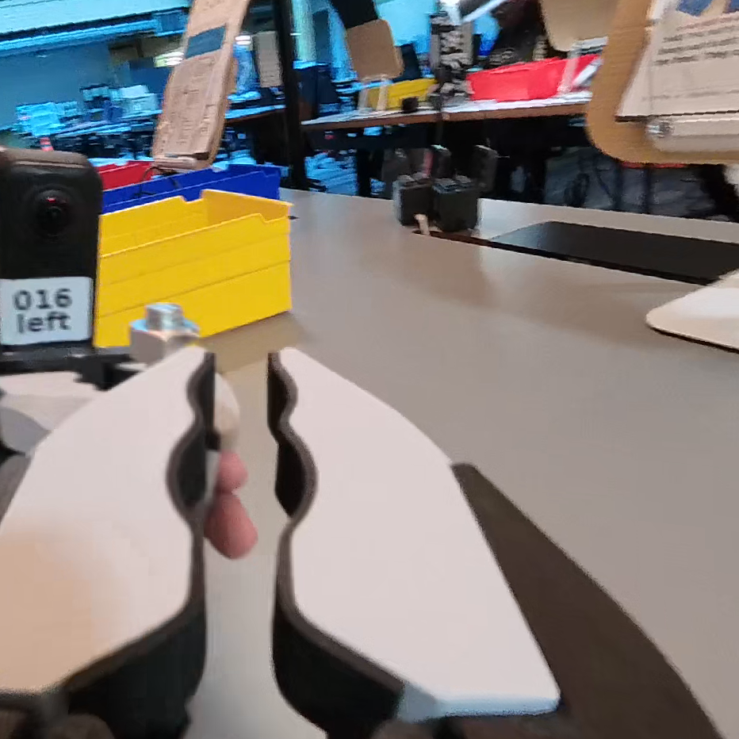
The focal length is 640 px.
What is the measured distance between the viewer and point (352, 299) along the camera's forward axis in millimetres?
651

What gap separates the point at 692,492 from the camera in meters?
0.34

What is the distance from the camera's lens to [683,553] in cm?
30.1

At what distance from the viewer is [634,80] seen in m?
0.47

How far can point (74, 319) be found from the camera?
265mm

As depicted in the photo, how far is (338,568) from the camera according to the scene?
0.258 feet

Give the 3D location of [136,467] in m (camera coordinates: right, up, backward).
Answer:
(-0.035, -0.015, -0.088)

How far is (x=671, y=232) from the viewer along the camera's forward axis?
0.74 metres

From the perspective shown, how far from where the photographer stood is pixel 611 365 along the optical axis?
1.542 feet

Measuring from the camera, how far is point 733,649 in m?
0.26
